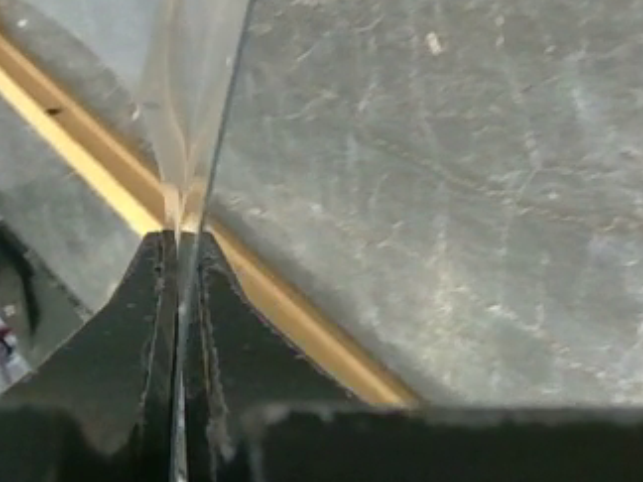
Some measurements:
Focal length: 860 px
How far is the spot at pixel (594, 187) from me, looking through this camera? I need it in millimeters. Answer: The camera sees the spot at pixel (594, 187) at a depth of 190 millimeters.
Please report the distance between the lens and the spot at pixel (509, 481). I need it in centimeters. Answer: Measured from the camera, the spot at pixel (509, 481) is 3.4 centimeters away.
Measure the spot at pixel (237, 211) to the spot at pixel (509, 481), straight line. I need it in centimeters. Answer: A string stretched from the spot at pixel (237, 211) to the spot at pixel (509, 481) would measure 27.5 centimeters.
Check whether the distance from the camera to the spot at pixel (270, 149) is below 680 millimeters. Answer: yes
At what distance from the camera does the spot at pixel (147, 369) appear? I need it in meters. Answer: The spot at pixel (147, 369) sits 0.086 meters from the camera.
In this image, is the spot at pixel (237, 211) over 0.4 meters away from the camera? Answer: no
